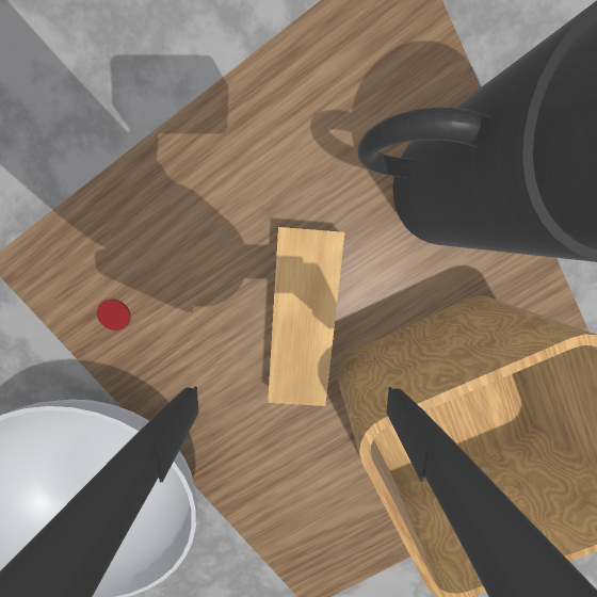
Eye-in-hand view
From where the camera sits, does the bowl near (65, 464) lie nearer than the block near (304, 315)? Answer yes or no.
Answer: no
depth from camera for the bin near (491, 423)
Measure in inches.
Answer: 9.2 inches
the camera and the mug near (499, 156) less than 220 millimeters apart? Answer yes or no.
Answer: yes
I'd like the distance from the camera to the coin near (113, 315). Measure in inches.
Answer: 8.2 inches
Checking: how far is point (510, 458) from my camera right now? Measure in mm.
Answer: 226 millimeters
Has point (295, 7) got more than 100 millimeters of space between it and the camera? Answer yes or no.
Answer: yes
